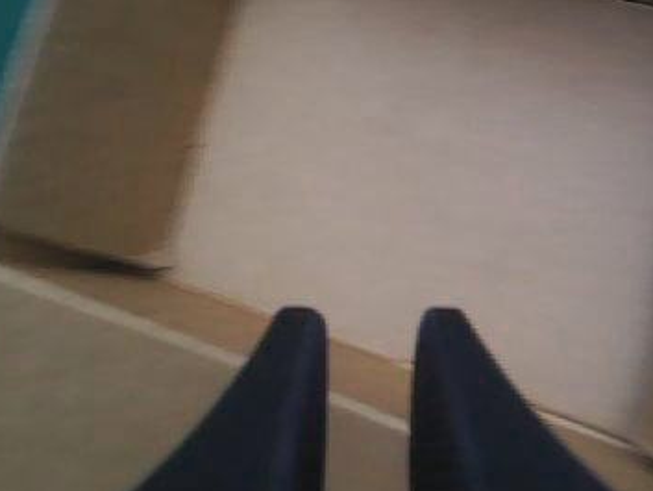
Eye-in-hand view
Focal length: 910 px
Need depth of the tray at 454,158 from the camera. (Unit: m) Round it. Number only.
0.39
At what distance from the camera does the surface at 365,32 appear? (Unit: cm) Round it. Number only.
41
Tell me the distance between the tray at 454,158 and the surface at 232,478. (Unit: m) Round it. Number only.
0.32
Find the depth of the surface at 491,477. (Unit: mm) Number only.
83
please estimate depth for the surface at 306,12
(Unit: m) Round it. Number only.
0.42
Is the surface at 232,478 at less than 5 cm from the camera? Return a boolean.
False
